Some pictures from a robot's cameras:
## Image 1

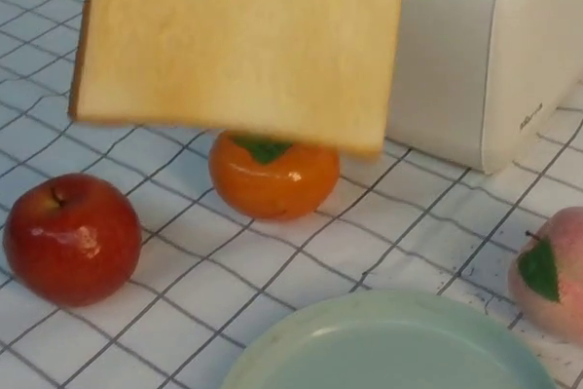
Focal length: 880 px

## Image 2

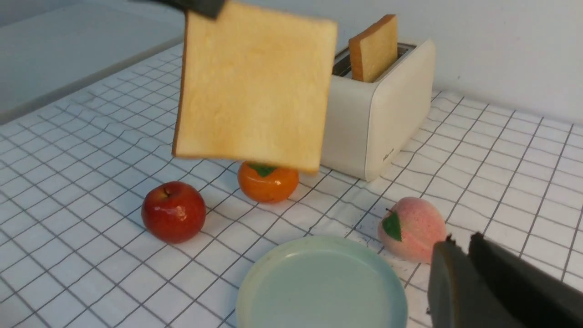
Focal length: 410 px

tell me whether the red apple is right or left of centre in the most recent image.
Left
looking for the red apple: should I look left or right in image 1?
Left
